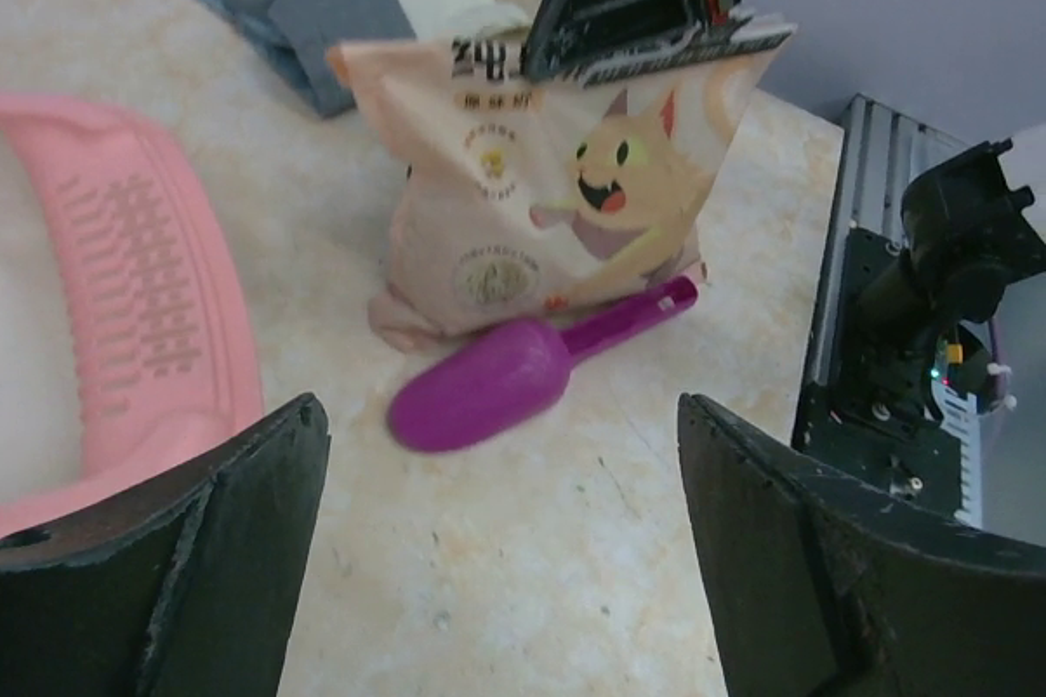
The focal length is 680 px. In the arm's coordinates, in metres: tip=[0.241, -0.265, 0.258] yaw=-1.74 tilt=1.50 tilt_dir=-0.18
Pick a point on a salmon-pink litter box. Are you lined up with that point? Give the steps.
Salmon-pink litter box: pixel (94, 343)
Spot straight below the gripper: (434, 641)
Error right in the picture ≈ -0.166 m
Error up in the picture ≈ 0.098 m
Picture right, in the arm's axes = (cos(yaw), sin(yaw)) = (cos(-1.74), sin(-1.74)) = (-0.168, -0.986)
Picture up, in the arm's axes = (-sin(yaw), cos(yaw)) = (0.986, -0.168)
Move = error right * picture right + error up * picture up = -0.166 * (-0.168, -0.986) + 0.098 * (0.986, -0.168) = (0.125, 0.147) m
Goal = tip + move = (0.241, -0.265) + (0.125, 0.147) = (0.366, -0.118) m
Distance to move = sqrt(0.125^2 + 0.147^2) = 0.193 m
Lined up (within 0.02 m)? 0.193 >= 0.02, so no
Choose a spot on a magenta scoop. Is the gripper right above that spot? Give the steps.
Magenta scoop: pixel (499, 381)
Spot straight below the gripper: (434, 641)
Error right in the picture ≈ 0.027 m
Error up in the picture ≈ 0.133 m
Picture right, in the arm's axes = (cos(yaw), sin(yaw)) = (cos(-1.74), sin(-1.74)) = (-0.168, -0.986)
Picture up, in the arm's axes = (-sin(yaw), cos(yaw)) = (0.986, -0.168)
Move = error right * picture right + error up * picture up = 0.027 * (-0.168, -0.986) + 0.133 * (0.986, -0.168) = (0.127, -0.049) m
Goal = tip + move = (0.241, -0.265) + (0.127, -0.049) = (0.368, -0.314) m
Distance to move = sqrt(0.127^2 + (-0.049)^2) = 0.136 m
Lined up (within 0.02 m)? 0.136 >= 0.02, so no
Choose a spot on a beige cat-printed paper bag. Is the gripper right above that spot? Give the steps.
Beige cat-printed paper bag: pixel (556, 193)
Spot straight below the gripper: (434, 641)
Error right in the picture ≈ 0.045 m
Error up in the picture ≈ 0.204 m
Picture right, in the arm's axes = (cos(yaw), sin(yaw)) = (cos(-1.74), sin(-1.74)) = (-0.168, -0.986)
Picture up, in the arm's axes = (-sin(yaw), cos(yaw)) = (0.986, -0.168)
Move = error right * picture right + error up * picture up = 0.045 * (-0.168, -0.986) + 0.204 * (0.986, -0.168) = (0.194, -0.079) m
Goal = tip + move = (0.241, -0.265) + (0.194, -0.079) = (0.435, -0.344) m
Distance to move = sqrt(0.194^2 + (-0.079)^2) = 0.209 m
Lined up (within 0.02 m)? 0.209 >= 0.02, so no
